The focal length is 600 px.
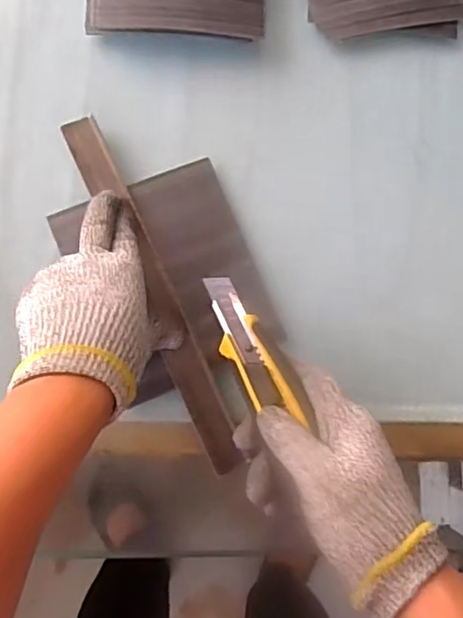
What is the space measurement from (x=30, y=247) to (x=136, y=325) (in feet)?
0.50

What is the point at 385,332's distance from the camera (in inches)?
19.08

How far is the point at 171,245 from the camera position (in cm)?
45.2

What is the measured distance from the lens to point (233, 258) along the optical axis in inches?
18.26

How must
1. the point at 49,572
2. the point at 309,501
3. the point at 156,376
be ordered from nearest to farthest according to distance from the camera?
the point at 309,501, the point at 156,376, the point at 49,572

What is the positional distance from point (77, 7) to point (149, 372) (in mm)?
307

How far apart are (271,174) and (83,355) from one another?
23.5cm

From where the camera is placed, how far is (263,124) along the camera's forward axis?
19.17 inches

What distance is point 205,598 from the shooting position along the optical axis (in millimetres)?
1189

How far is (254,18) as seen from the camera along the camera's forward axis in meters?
0.46

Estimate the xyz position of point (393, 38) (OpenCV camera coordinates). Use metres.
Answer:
(0.138, -0.229, 0.488)

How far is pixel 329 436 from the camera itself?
33.8cm

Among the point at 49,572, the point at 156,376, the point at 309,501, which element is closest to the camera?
the point at 309,501

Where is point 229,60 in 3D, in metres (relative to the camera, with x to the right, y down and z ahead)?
(-0.001, -0.209, 0.489)

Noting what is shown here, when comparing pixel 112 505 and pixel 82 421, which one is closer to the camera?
pixel 82 421

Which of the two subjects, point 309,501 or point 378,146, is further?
point 378,146

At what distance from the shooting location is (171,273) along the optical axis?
0.45 meters

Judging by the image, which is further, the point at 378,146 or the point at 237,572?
the point at 237,572

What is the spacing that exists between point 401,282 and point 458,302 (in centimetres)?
5.1

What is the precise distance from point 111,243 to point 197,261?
2.90 inches

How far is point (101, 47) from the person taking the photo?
1.593 ft

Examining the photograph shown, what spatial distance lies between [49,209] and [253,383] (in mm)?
219

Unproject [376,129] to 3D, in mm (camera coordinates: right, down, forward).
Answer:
(123, -152, 492)
